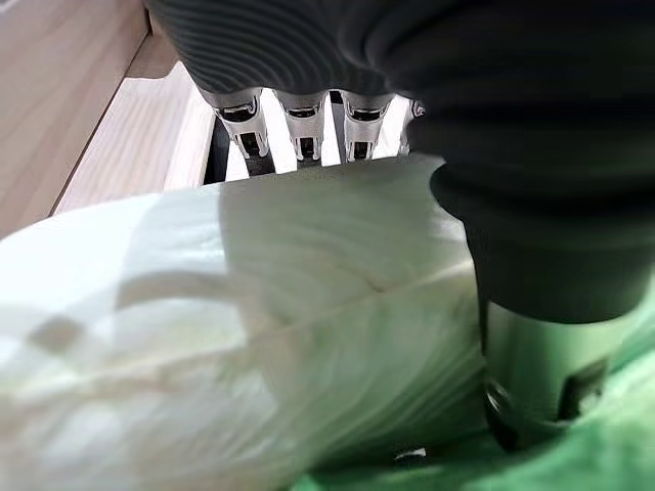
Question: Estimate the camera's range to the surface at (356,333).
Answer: The surface at (356,333) has a depth from the camera of 8.2 cm.

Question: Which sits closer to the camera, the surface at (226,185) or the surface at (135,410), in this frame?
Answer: Of the surface at (226,185) and the surface at (135,410), the one in front from the camera's view is the surface at (135,410).

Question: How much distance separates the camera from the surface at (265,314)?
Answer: The distance from the camera to the surface at (265,314) is 8.0 cm.

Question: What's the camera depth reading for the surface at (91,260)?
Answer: The surface at (91,260) has a depth from the camera of 8.6 cm.

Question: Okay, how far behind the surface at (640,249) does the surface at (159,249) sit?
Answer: The front-to-back separation from the surface at (640,249) back to the surface at (159,249) is 3.3 cm.

